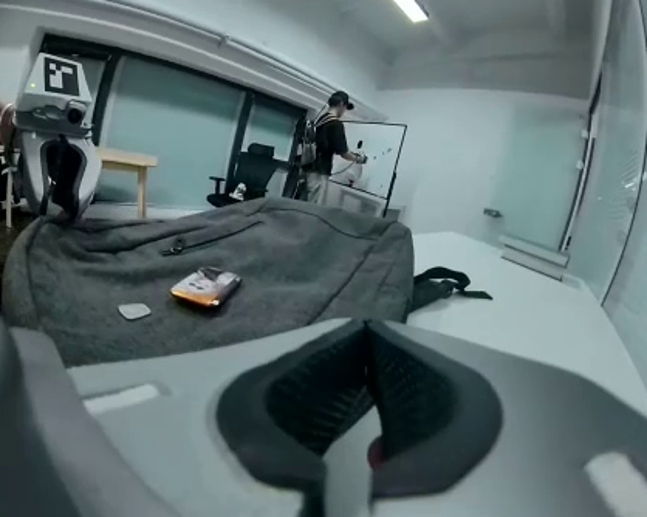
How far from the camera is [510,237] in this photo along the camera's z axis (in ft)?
2.278

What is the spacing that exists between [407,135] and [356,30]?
1.955 m

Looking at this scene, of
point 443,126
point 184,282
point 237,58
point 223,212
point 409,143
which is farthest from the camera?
point 409,143

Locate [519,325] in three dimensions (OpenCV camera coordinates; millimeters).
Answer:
(306, 127, 302)

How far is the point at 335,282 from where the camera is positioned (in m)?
0.262

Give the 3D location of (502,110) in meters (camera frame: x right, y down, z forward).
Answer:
(2.125, -1.713, 1.900)

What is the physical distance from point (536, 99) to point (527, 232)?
1611mm

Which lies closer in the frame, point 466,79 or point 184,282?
point 184,282

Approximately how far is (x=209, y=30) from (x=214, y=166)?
1677 millimetres

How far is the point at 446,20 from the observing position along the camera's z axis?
1.838 meters

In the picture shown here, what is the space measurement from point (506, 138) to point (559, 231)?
1245 millimetres

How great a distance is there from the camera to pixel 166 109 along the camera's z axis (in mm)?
2220

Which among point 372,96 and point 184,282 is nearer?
point 184,282

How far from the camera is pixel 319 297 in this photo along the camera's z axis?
0.232m

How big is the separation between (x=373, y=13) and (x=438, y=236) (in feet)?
11.866

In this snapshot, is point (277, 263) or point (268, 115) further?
point (268, 115)

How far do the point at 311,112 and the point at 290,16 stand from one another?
1422 mm

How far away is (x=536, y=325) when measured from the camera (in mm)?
300

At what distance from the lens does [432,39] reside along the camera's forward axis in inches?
91.00

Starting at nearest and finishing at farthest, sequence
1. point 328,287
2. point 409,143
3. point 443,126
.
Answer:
point 328,287 < point 443,126 < point 409,143

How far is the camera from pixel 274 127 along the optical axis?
3.157m

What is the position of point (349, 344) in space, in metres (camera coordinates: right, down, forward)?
(0.010, 0.038, 0.104)

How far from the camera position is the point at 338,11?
2.238m
